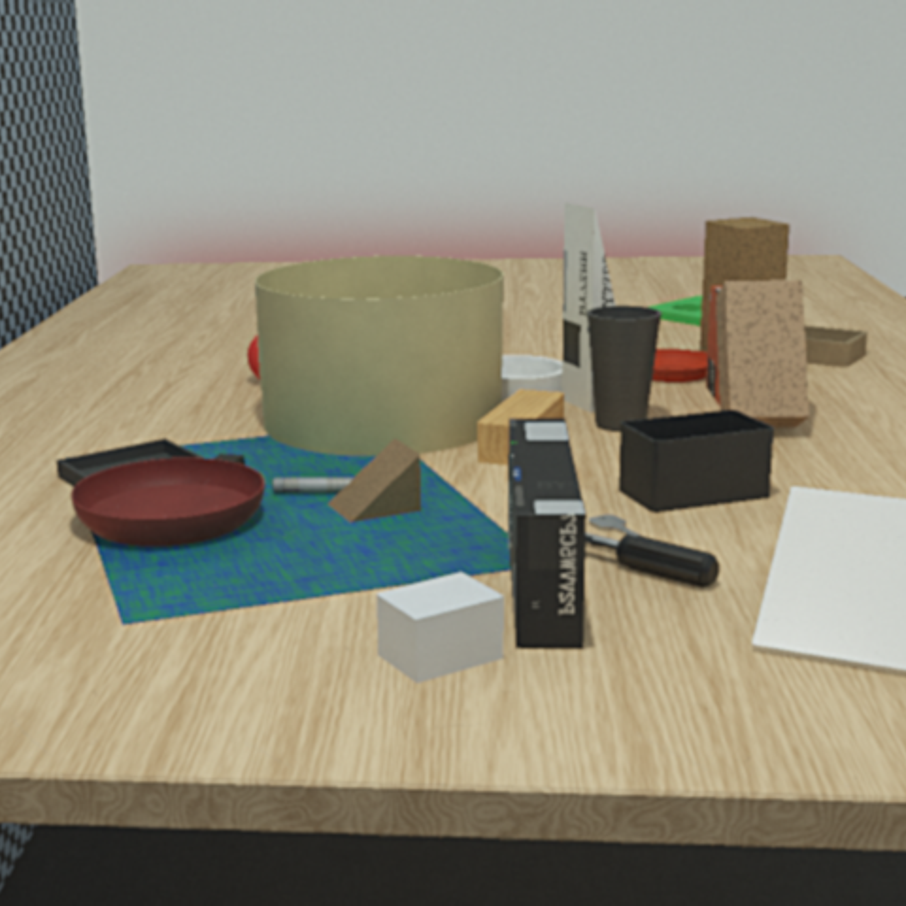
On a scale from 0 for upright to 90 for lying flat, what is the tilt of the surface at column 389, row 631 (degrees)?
0
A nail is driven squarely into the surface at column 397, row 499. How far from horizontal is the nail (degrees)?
0
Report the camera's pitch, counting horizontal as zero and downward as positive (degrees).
17
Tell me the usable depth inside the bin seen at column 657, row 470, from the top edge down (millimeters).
53
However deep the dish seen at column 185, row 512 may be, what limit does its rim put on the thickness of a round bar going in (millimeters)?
142
